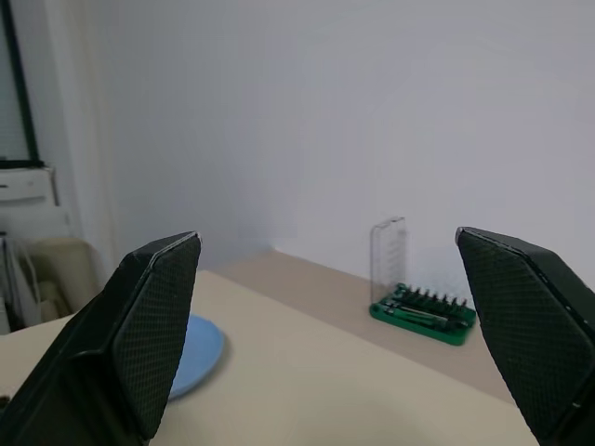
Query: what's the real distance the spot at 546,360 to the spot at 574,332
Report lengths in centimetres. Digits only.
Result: 0.9
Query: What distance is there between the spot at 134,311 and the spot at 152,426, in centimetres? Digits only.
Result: 2.3
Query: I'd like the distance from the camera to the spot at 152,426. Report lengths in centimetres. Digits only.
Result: 6.8
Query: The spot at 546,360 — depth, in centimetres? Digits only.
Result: 6.7
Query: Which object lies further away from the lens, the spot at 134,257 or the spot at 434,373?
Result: spot at 434,373
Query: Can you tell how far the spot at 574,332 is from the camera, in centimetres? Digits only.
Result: 6.1
